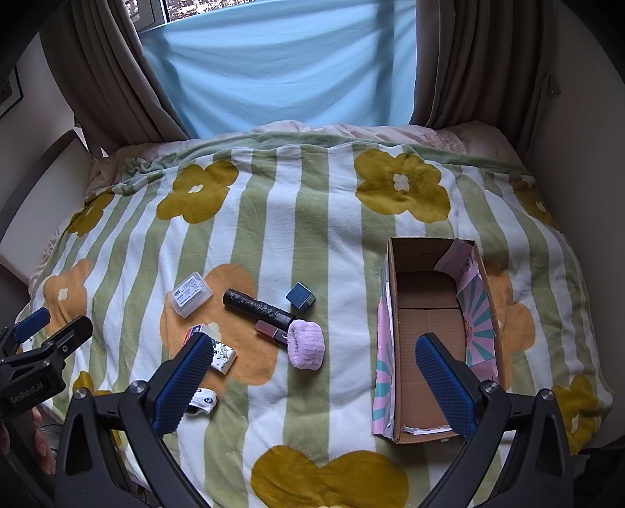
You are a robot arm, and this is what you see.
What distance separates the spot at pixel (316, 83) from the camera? 79.4cm
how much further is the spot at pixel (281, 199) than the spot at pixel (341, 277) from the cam 7.1cm
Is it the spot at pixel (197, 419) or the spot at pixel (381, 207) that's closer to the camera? The spot at pixel (197, 419)
